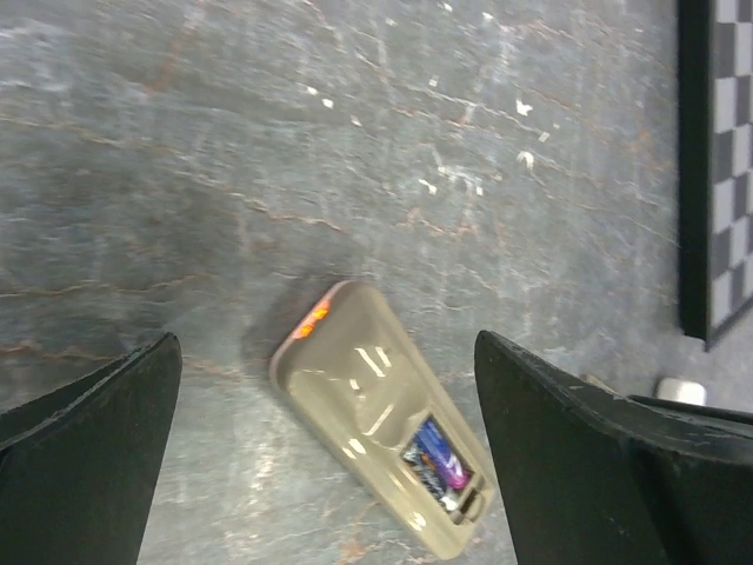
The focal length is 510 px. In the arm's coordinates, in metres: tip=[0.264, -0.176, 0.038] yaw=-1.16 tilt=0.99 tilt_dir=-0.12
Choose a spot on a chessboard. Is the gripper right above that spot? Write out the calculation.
Chessboard: at (748, 40)
Going straight down, the gripper lands at: (284, 336)
Offset right in the image ≈ 0.386 m
Offset up in the image ≈ 0.174 m
Image right, in the arm's axes = (cos(yaw), sin(yaw)) = (cos(-1.16), sin(-1.16)) = (0.399, -0.917)
Image up, in the arm's axes = (-sin(yaw), cos(yaw)) = (0.917, 0.399)
Move = offset right × image right + offset up × image up = 0.386 × (0.399, -0.917) + 0.174 × (0.917, 0.399) = (0.314, -0.285) m
Goal = tip + move = (0.264, -0.176) + (0.314, -0.285) = (0.578, -0.461) m
Length of the move = √(0.314² + (-0.285)²) = 0.424 m
Lined up (within 0.02 m)? 0.424 ≥ 0.02, so no
